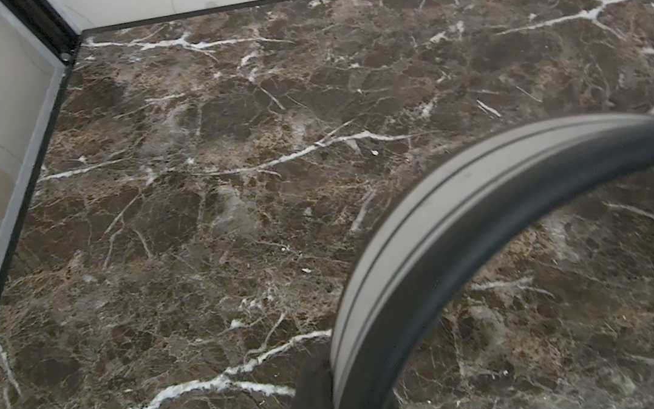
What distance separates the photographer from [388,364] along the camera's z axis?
0.07 m

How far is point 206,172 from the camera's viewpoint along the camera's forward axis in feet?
1.35

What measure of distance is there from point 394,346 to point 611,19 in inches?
19.08

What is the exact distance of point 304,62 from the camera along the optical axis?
0.45 meters

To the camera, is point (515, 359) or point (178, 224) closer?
point (515, 359)

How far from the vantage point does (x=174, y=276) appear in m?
0.38

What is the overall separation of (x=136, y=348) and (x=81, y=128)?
24.6cm

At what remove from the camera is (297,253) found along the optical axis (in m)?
0.37

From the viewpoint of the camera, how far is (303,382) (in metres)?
0.08

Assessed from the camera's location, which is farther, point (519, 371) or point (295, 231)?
point (295, 231)

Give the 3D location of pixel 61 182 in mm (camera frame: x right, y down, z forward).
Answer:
(-278, -25, 439)

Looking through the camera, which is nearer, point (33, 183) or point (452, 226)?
point (452, 226)

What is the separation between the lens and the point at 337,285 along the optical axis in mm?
350

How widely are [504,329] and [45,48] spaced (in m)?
0.63

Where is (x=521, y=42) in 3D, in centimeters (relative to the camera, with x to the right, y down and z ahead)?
(20.6, -16.1, 40.7)

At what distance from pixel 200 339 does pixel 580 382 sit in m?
0.29

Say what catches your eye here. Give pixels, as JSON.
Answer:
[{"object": "curved headband", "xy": [424, 213]}]

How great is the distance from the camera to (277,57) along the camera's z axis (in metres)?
0.45
